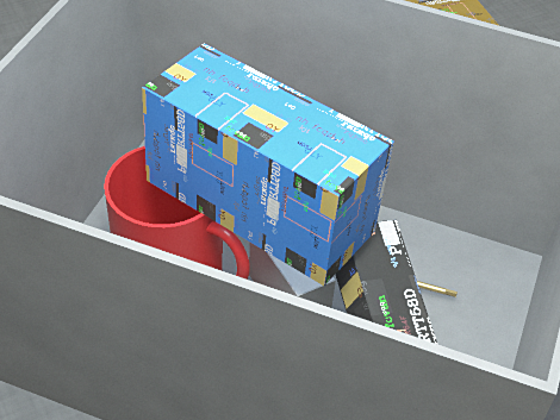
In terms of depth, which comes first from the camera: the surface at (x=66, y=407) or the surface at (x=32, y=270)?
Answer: The surface at (x=32, y=270) is in front.
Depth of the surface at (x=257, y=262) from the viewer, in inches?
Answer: 30.0 inches, roughly.
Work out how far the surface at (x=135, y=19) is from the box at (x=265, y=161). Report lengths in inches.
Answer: Around 10.0 inches.
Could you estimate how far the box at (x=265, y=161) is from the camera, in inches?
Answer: Depth: 24.2 inches.
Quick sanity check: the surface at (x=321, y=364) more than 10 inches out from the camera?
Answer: Yes
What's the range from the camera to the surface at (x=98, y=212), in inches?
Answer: About 32.9 inches from the camera.
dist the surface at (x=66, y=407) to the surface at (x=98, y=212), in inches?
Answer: approx 7.8 inches
